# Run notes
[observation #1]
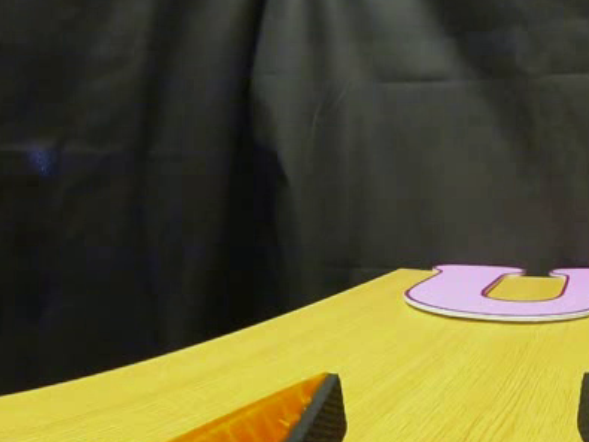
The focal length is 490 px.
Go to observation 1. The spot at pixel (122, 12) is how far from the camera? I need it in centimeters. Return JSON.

{"answer_cm": 70.6}

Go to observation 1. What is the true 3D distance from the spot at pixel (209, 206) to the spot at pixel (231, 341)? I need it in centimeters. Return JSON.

{"answer_cm": 37.8}

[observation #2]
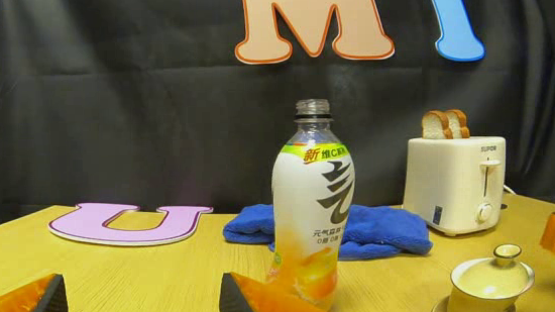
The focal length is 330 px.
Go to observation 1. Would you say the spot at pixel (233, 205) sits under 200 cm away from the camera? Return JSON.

{"answer": true}

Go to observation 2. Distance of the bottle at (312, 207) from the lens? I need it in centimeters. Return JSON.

{"answer_cm": 23.0}

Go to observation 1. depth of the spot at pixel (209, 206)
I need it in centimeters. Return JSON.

{"answer_cm": 82.2}

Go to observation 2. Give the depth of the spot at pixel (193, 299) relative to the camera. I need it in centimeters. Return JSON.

{"answer_cm": 30.3}

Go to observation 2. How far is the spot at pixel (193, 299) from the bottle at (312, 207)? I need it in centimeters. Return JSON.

{"answer_cm": 18.1}

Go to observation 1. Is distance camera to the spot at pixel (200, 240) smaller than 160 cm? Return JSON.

{"answer": true}

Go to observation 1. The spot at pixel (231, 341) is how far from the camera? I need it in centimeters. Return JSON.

{"answer_cm": 49.1}

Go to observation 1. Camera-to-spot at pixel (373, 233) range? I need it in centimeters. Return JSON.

{"answer_cm": 84.0}

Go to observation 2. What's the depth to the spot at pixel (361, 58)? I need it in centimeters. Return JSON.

{"answer_cm": 69.4}

